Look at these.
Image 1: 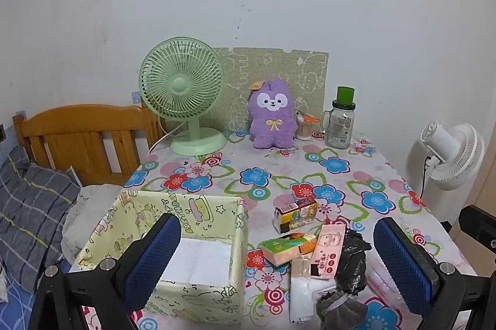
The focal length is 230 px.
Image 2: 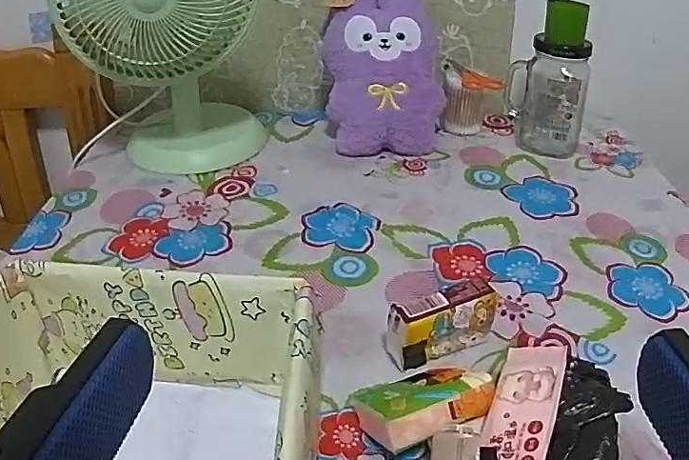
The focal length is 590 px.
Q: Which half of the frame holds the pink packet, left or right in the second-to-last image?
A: right
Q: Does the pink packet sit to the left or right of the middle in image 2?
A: right
